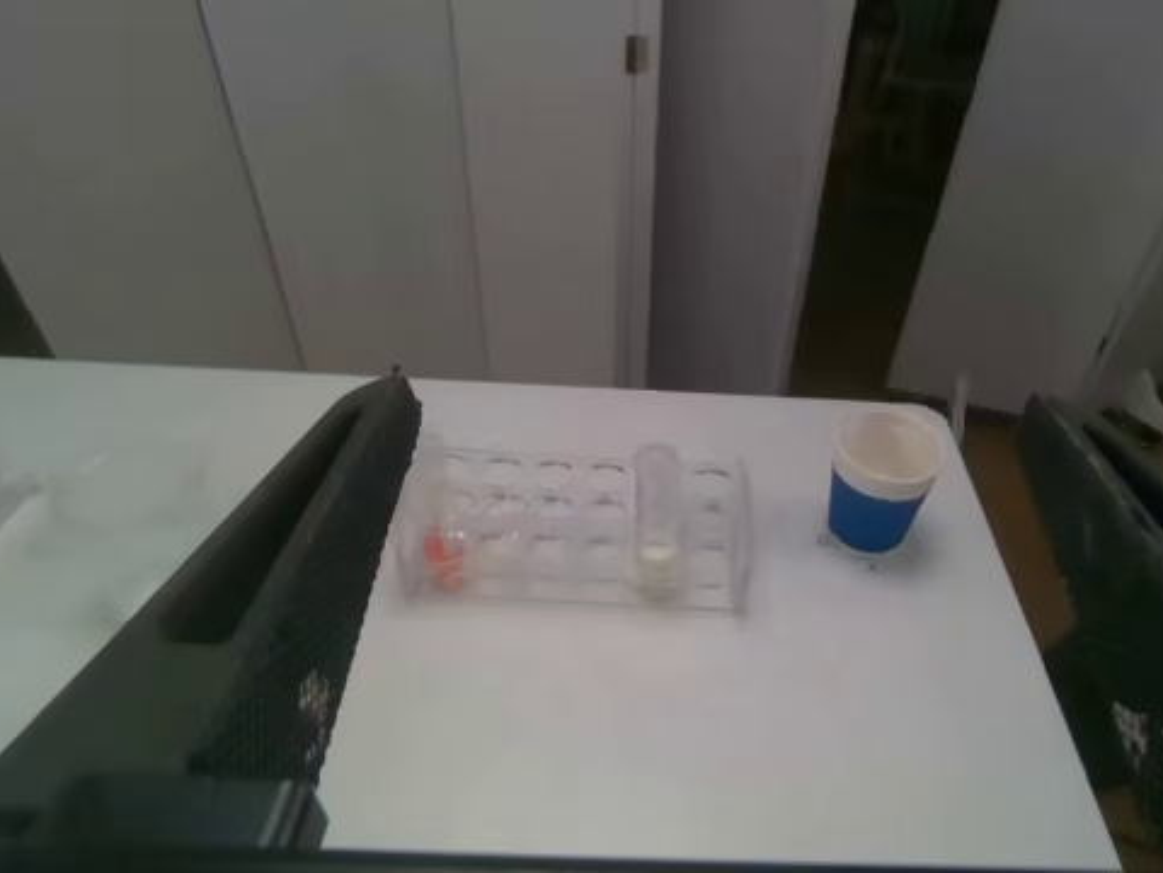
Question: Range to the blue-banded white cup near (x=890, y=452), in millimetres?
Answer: 551

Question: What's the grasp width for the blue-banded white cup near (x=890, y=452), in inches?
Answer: 2.6

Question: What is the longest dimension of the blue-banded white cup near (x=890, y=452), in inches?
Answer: 4.0

